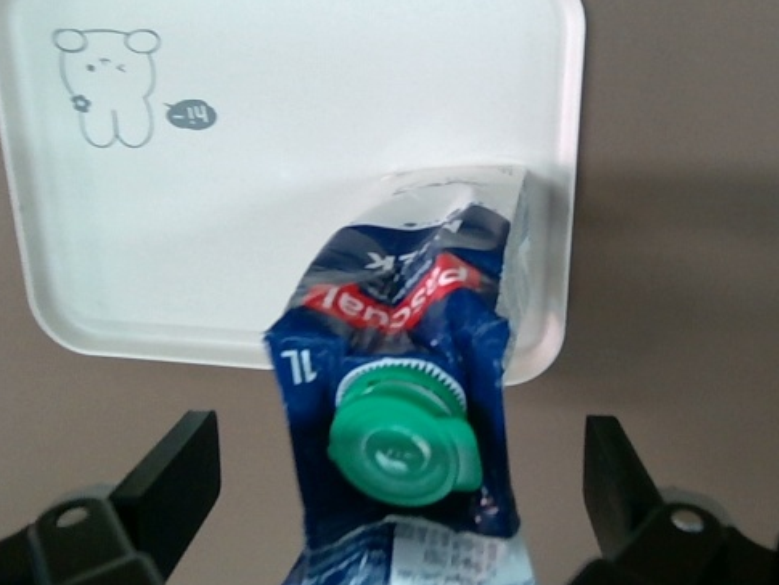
Prompt: To grab the tray at (182, 179), do I steer left or right?
Response: left

Prompt: How far vertically does the tray at (182, 179) sit from the gripper's forward line, in the gripper's own frame (inches)? Count up as positive.
Response: +2.1

Prompt: Along the gripper's axis, how far is the tray at (182, 179) ahead of the jaws (inches)?
Response: 7.4

Prompt: Am I, at my fingertips, closer than 2 inches to the green cap at (403, 442)? Yes or no?
Response: Yes

